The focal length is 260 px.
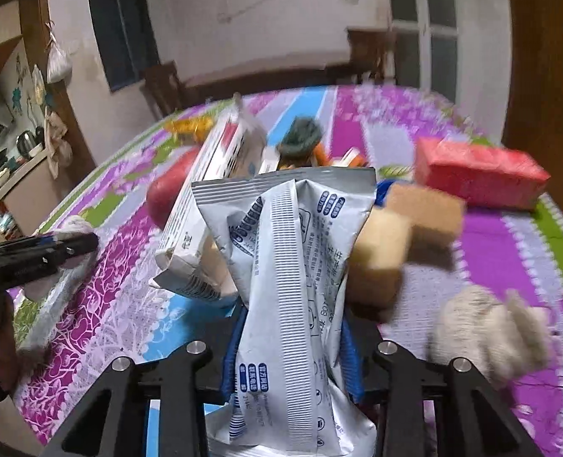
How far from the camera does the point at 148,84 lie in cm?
142.2

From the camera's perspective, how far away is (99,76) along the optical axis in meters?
1.075

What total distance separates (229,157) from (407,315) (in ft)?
0.423

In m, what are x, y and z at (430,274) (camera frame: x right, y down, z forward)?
(0.088, 0.027, 0.132)

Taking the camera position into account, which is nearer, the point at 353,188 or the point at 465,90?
the point at 353,188

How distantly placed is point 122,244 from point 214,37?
7.424ft

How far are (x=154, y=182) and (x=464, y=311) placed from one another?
0.625ft

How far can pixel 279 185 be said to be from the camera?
0.306 ft

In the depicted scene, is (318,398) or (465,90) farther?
(465,90)

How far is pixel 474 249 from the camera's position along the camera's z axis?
0.449ft

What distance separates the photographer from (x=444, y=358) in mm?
78

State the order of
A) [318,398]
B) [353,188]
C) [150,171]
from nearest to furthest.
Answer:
[318,398] → [353,188] → [150,171]

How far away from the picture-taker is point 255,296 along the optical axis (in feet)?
0.269

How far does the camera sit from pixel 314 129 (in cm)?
16.5

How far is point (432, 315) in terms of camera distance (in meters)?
0.113

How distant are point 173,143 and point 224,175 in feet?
1.125

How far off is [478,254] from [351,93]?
46.2cm

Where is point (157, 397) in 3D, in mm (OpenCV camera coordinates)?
(-39, 51, 60)

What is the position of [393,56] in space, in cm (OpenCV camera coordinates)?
(88.3, -139.9, 159.1)

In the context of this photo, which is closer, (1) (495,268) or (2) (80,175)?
(1) (495,268)

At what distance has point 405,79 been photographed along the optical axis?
178.0 centimetres

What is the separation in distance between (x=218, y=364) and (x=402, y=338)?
89 millimetres

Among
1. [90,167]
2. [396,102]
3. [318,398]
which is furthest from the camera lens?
[90,167]
